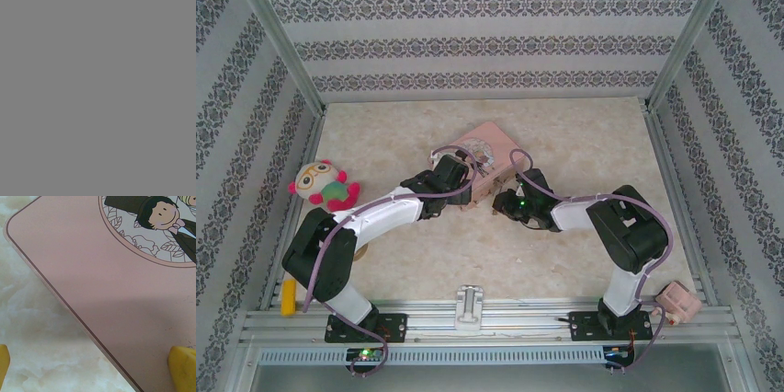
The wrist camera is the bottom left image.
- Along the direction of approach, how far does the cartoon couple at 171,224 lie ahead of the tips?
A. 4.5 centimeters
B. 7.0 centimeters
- A. 4.5 centimeters
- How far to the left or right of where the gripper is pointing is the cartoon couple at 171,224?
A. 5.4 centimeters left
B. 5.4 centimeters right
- B. 5.4 centimeters right
